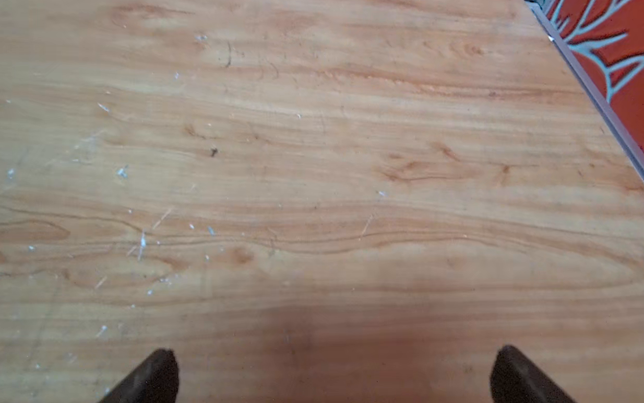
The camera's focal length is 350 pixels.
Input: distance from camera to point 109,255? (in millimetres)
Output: Its depth is about 167 millimetres.
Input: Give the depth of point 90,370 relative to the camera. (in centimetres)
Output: Depth: 14 centimetres.
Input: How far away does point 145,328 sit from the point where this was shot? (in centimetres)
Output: Close to 15 centimetres.
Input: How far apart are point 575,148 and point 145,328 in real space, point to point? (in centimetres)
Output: roughly 28 centimetres
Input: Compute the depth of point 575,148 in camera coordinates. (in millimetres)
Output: Estimated at 243 millimetres.
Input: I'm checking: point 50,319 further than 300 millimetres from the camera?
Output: no
